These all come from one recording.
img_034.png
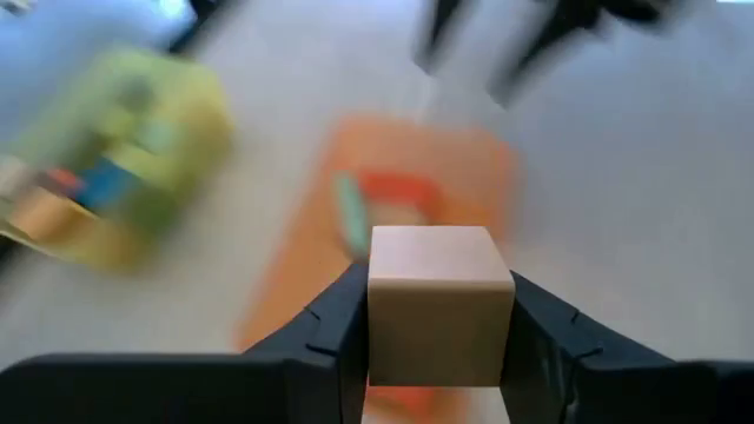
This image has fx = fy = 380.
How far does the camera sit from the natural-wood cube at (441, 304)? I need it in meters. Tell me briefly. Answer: The camera is 0.079 metres from the natural-wood cube at (441, 304).
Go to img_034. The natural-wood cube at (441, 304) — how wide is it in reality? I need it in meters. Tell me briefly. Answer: It's about 0.030 metres across.
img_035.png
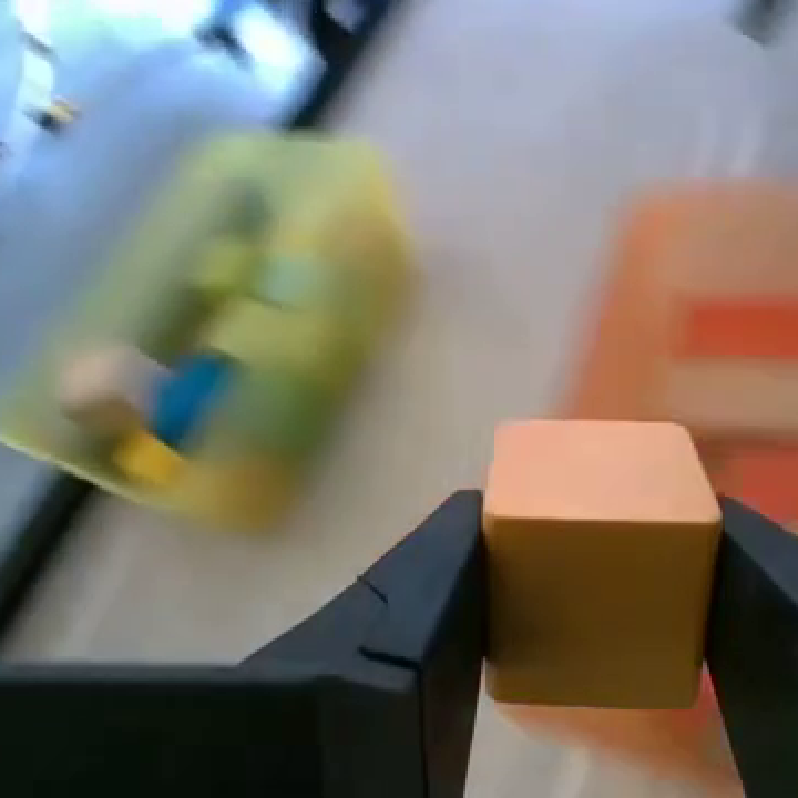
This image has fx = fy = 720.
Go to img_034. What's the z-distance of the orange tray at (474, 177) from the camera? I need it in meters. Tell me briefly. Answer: Approximately 0.288 metres.
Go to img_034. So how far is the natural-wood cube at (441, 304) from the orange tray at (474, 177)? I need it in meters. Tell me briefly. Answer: Roughly 0.222 metres.
